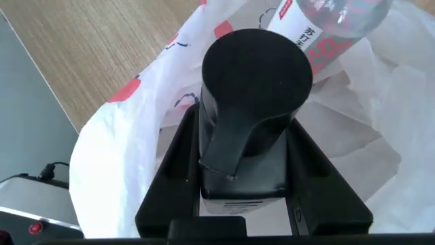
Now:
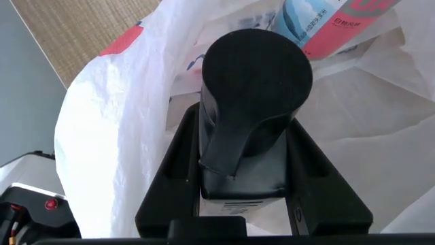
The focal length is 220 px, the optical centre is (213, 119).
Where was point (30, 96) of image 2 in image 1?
[17, 118]
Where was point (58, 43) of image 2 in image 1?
[64, 83]
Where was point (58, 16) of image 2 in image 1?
[65, 59]
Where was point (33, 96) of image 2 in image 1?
[21, 118]
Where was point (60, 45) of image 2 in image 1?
[65, 84]
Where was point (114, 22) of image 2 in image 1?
[113, 65]
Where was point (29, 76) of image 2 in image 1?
[18, 98]
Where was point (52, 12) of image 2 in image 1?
[60, 56]
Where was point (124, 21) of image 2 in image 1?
[122, 64]
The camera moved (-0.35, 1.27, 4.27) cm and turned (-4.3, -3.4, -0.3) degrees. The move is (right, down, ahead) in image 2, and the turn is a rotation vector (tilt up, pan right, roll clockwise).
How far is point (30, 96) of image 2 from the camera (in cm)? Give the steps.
Match in image 1: (17, 118)
Lens distortion: small
Without the rotation = (17, 118) rotated by (4.3, 3.4, 0.3) degrees = (39, 101)
Parallax in x = 39 − 30 = 9 px, too small to triangulate
Depth ≈ 72.3 cm
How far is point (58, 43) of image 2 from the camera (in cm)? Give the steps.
Match in image 1: (64, 83)
Lens distortion: small
Without the rotation = (64, 83) rotated by (4.3, 3.4, 0.3) degrees = (81, 67)
Parallax in y = 67 − 43 = 24 px
Pixels from centre = 67 − 119 = -52 px
Depth = (focal length × move down − pixels from centre × move ahead) / parallax = (220 × 1.27 − (-52) × 4.27) / 24 = (279.4 − (-222.04)) / 24 = 501.44 / 24 = 20.9 cm
